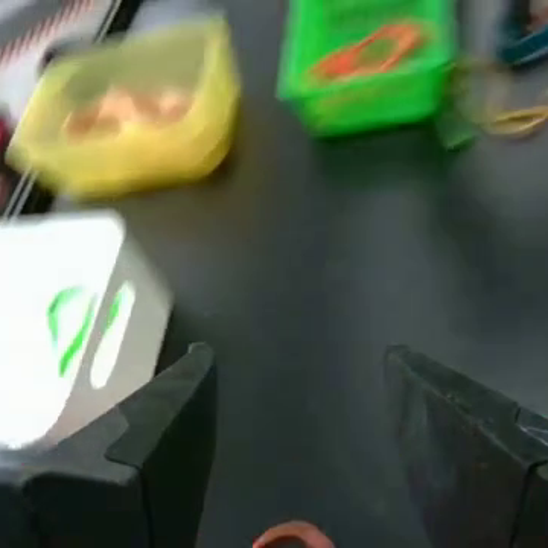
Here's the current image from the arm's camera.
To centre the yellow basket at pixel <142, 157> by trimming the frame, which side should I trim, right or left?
Right
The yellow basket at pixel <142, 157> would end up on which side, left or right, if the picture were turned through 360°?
Left
